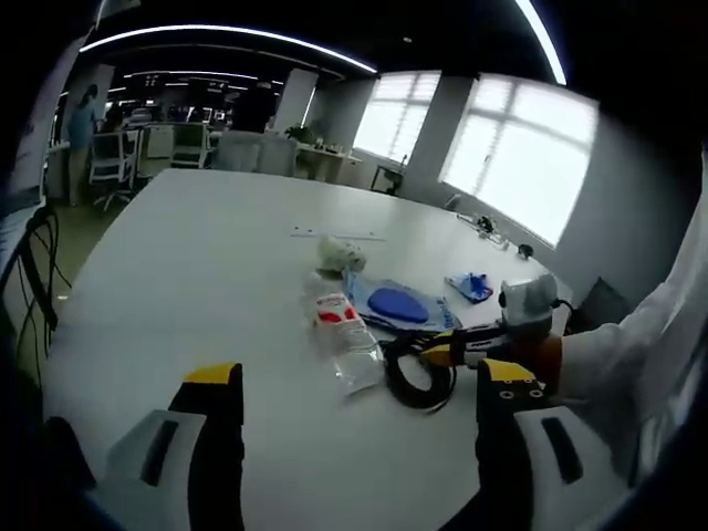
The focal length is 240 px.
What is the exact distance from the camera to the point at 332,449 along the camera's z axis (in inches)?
6.58

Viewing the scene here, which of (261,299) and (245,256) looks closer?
(261,299)

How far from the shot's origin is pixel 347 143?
456.5cm

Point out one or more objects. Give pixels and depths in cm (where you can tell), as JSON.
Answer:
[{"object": "white sleeve", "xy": [651, 339]}, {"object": "thin white strip", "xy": [339, 236]}, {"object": "bottle", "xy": [342, 328], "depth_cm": 25.2}, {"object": "cable", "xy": [415, 383]}, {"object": "table", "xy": [199, 254], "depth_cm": 34.1}]

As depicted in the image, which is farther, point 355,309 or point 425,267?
point 425,267

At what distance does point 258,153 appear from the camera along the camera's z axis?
3.456 feet

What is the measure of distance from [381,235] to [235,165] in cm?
87.1

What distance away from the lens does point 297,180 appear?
38.90 inches

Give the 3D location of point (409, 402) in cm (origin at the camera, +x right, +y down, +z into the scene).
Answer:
(6.0, 16.9, 24.1)

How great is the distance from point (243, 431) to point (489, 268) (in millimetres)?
911

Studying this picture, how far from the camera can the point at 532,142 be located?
5.829 feet

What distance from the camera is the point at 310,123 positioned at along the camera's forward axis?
18.833ft

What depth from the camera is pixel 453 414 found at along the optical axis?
0.235 metres

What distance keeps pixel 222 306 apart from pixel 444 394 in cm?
31.4

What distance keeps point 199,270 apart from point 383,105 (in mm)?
4589

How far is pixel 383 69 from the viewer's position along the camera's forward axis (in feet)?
11.687

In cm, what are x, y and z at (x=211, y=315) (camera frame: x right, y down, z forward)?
(-19.2, 6.9, 25.3)

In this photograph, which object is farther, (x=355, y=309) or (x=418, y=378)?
(x=355, y=309)
